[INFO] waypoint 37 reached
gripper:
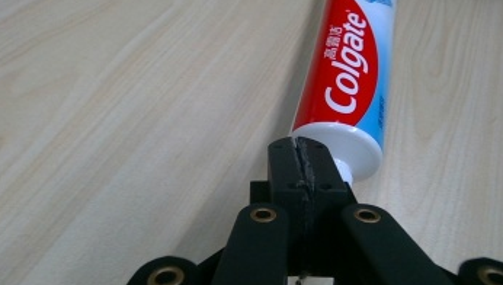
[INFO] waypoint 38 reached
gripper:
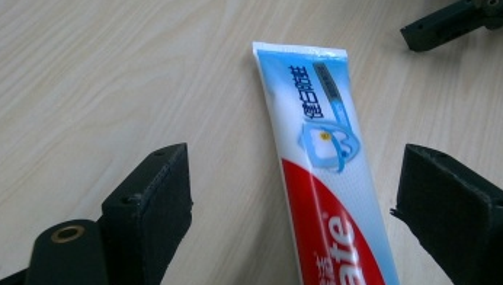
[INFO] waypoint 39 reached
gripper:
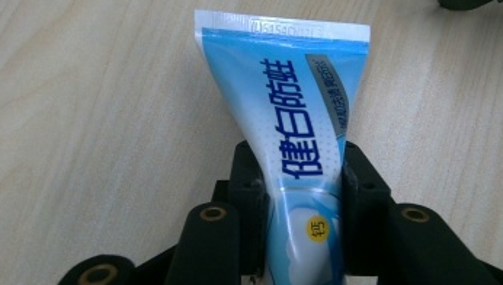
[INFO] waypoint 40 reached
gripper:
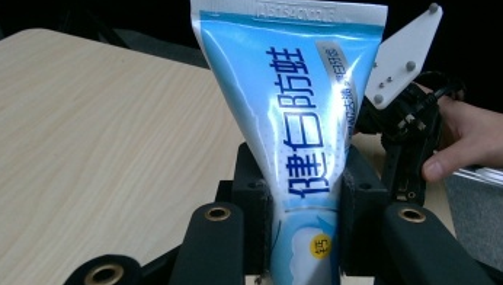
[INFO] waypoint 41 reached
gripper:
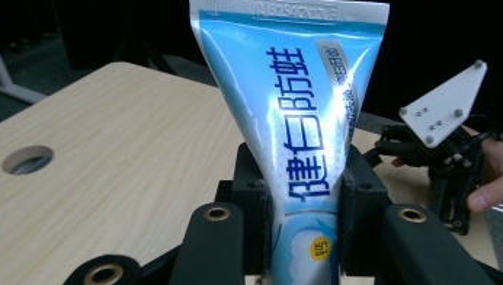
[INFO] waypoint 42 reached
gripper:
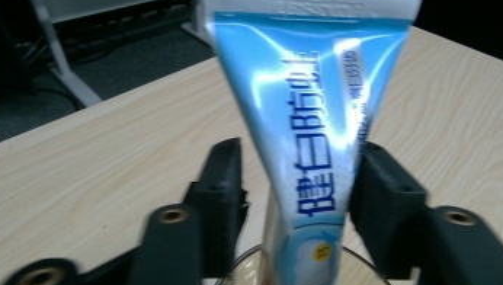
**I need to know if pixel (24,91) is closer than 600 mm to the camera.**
No

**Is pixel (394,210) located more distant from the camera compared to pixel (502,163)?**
No

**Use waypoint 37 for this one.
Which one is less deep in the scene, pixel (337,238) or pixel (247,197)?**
pixel (337,238)

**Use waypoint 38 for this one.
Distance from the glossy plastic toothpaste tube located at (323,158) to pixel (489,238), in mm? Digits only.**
77

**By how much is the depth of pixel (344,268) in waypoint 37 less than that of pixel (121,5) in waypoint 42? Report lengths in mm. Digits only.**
1462

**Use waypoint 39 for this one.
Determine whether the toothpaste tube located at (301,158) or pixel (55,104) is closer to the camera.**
toothpaste tube located at (301,158)

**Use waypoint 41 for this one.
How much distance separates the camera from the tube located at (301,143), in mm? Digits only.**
85

